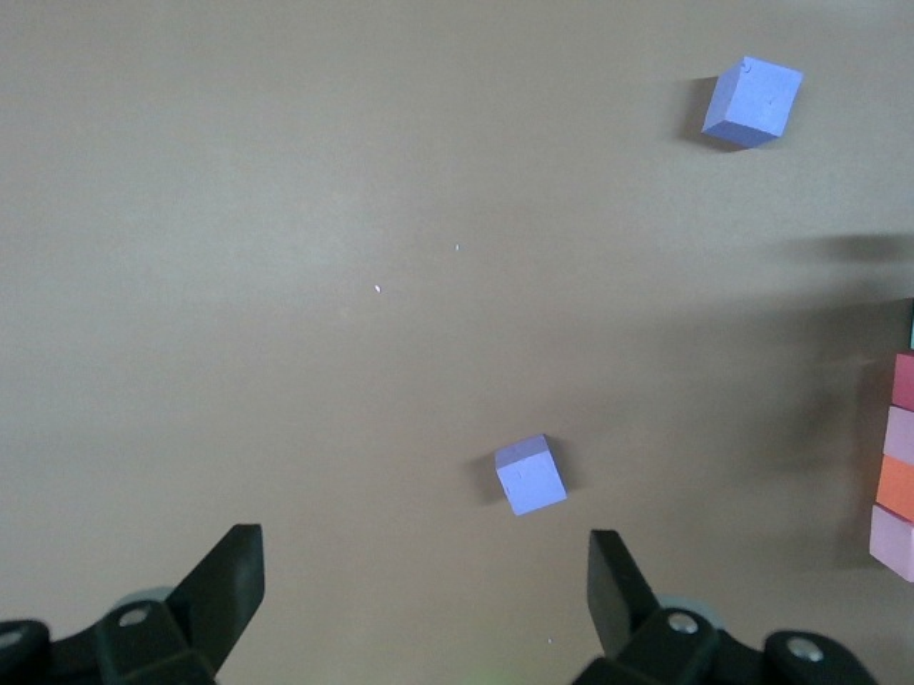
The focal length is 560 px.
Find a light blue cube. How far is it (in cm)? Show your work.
Position in the image: (757, 92)
Opposite edges: (716, 89), (788, 114)
Span in the image = sqrt((788 - 716)**2 + (114 - 89)**2) = 76 px
Physical span ~ 7.7 cm
Distance from the camera = focal length * physical span / span in the image = 560 * 7.7 / 76 = 56.7 cm
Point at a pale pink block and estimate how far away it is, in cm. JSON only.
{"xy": [890, 531], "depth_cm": 63.4}
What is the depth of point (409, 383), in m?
0.640
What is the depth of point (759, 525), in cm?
65.9
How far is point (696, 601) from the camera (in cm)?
67.3
